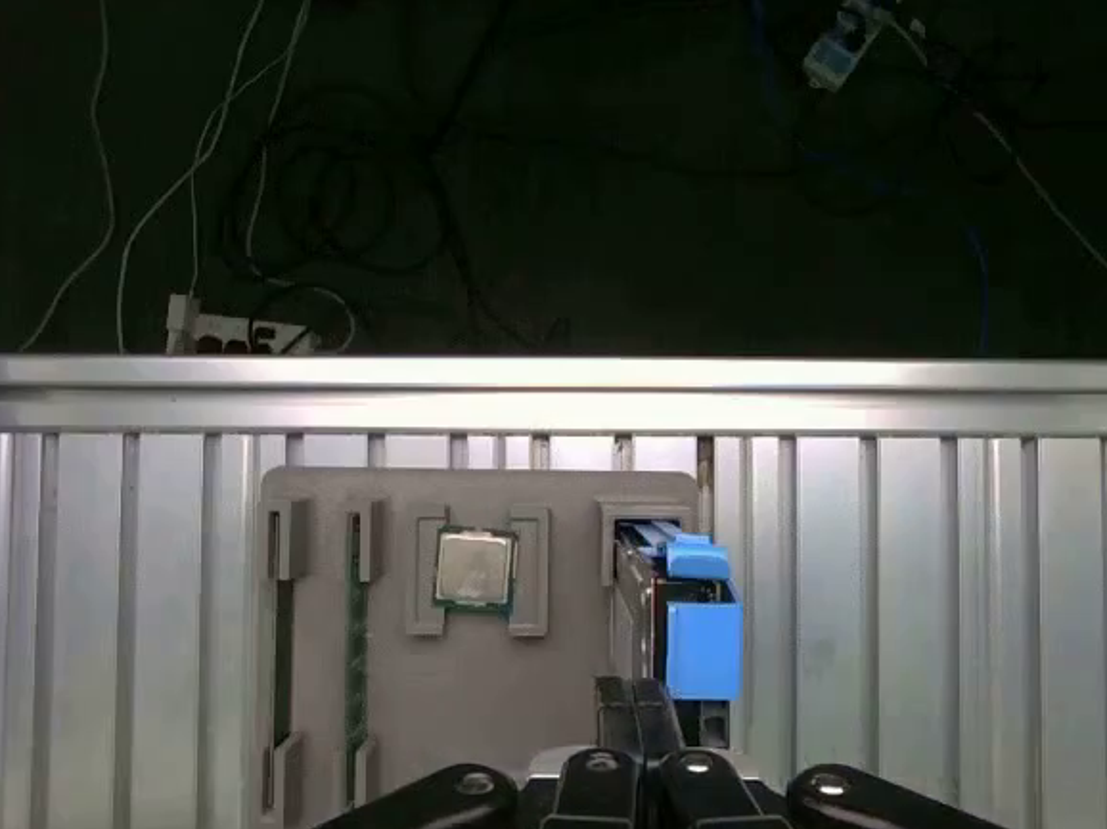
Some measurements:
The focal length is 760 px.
- In this gripper camera view, is the processor chip too wide to fit between fingers that open to 8.3cm?
- no
- Which way does the grey parts holder near (387,686) have to go in the picture to reach the processor chip? Up or down?
- up
